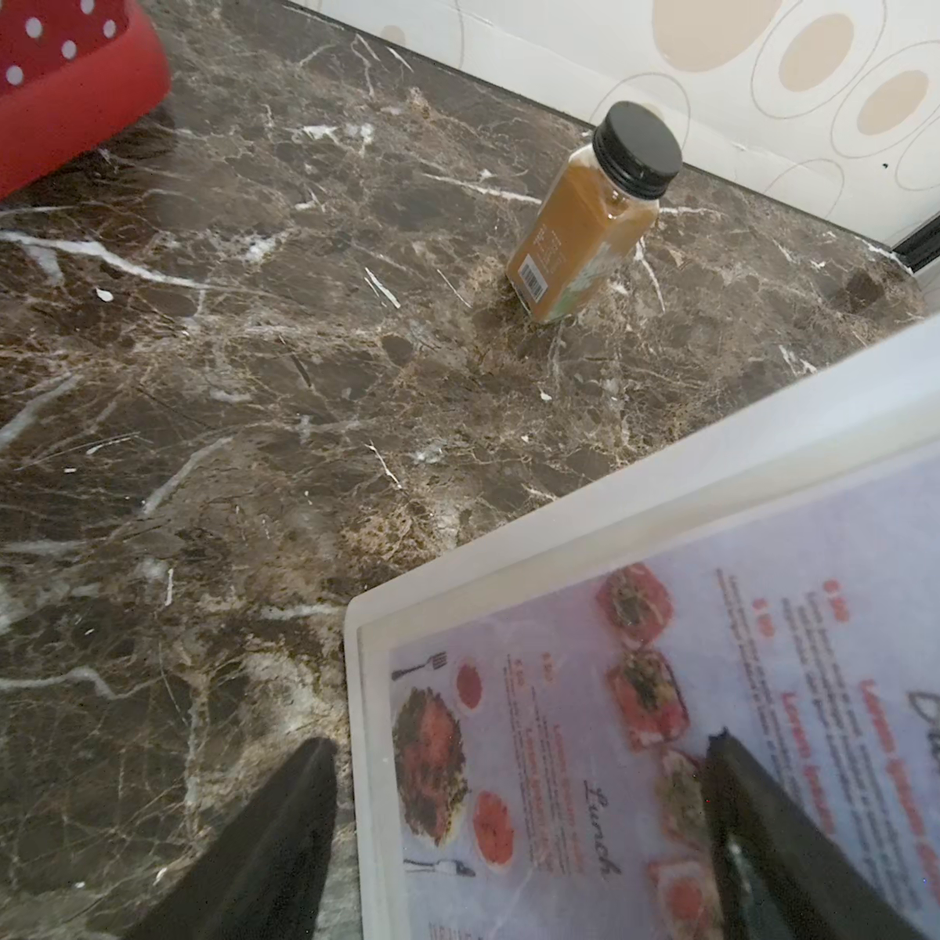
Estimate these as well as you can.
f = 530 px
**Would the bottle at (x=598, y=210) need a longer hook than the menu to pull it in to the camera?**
yes

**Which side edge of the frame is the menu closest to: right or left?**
right

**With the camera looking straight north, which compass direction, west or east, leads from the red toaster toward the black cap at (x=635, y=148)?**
east

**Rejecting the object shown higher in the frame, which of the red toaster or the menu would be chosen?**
the menu

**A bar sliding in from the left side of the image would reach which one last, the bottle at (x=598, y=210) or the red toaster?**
the bottle

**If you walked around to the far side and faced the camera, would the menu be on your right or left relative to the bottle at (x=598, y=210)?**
left

